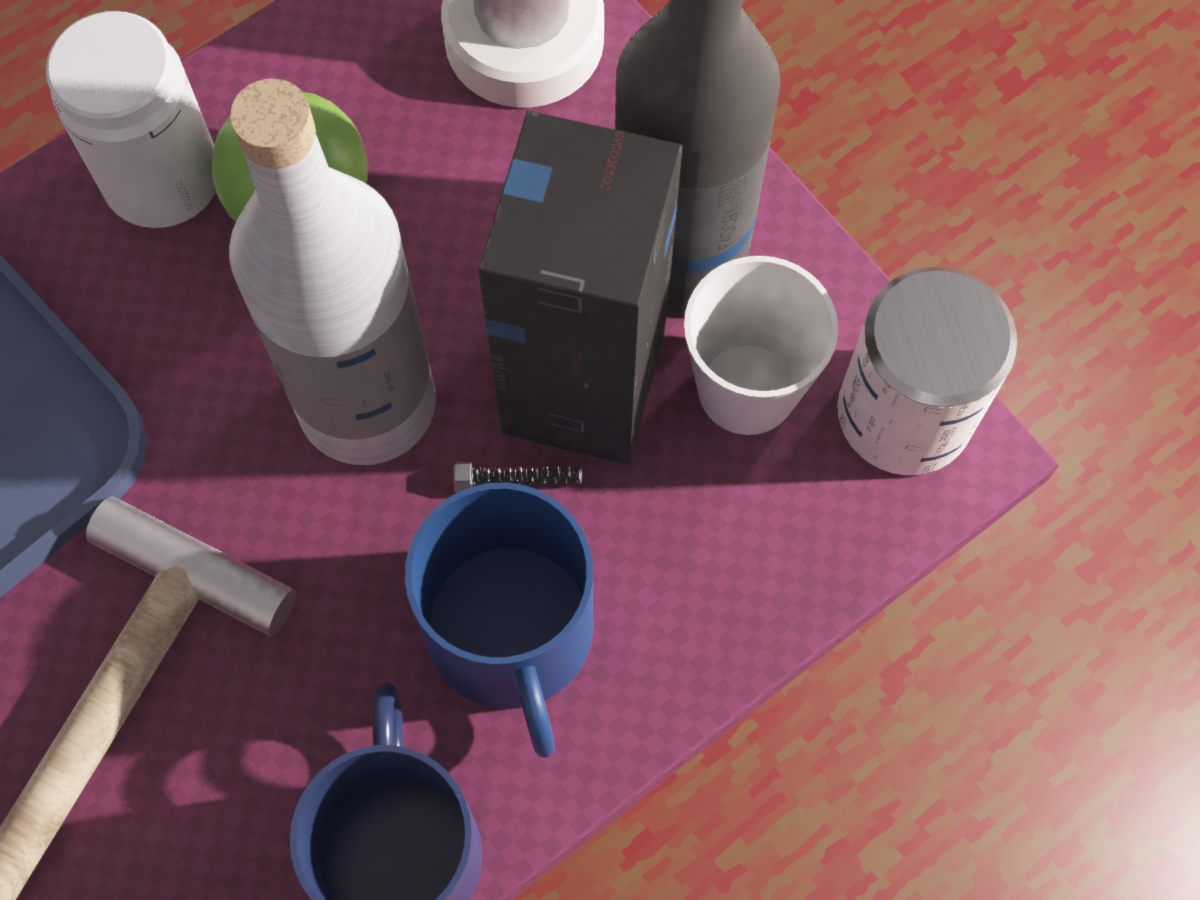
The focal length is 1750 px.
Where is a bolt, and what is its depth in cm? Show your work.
Location: (514, 475)
Edge pixels: (453, 477), (581, 477)
Size in pixels = 581 − 453 = 128 px
Actual size ≈ 6.8 cm
Distance = focal length × actual size / size in pixels = 1750 × 6.8 / 128 = 93.0 cm
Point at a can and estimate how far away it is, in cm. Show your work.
Location: (925, 369)
Edge pixels: (859, 338), (989, 403)
Size in pixels = √((989 − 859)² + (403 − 338)²) = 145 px
Actual size ≈ 7.0 cm
Distance = focal length × actual size / size in pixels = 1750 × 7.0 / 145 = 84.5 cm
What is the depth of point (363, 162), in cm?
95.2
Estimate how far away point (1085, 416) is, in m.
1.906
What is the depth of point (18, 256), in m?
0.984
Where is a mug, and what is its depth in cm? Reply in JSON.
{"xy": [504, 598], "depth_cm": 91.4}
